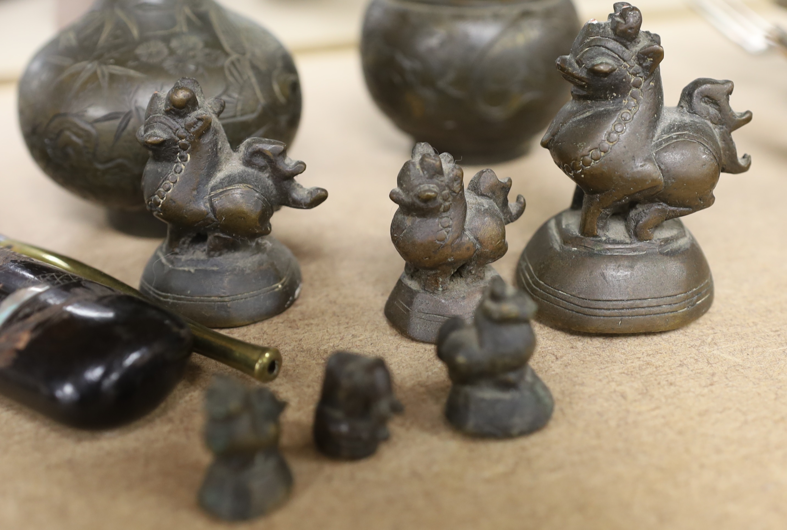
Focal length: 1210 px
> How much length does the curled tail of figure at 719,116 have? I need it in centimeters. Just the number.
3.2
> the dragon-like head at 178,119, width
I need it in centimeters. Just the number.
2.4
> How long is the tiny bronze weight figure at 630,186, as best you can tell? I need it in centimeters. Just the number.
10.1
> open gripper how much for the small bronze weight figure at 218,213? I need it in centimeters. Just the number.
5.1
